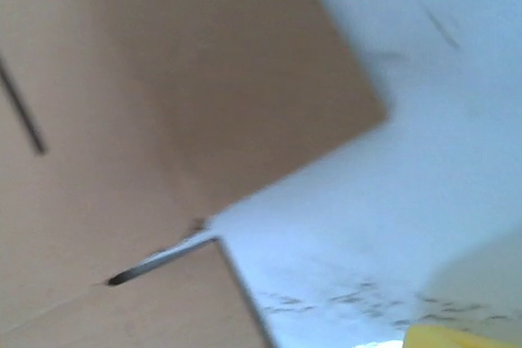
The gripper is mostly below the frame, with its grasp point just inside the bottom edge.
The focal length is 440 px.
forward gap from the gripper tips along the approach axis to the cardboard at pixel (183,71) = 51 mm
